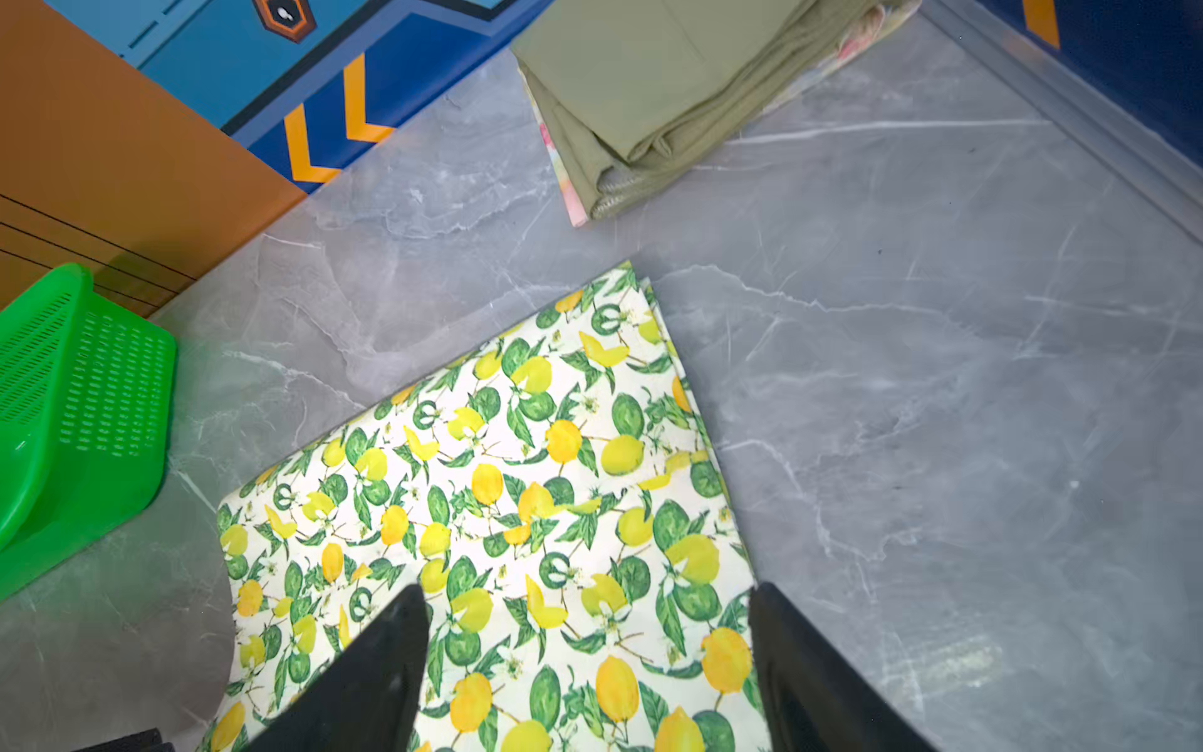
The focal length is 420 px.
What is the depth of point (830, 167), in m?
0.26
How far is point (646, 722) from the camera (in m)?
0.20
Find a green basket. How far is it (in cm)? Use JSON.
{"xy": [85, 356], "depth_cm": 38.7}
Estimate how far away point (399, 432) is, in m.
0.29
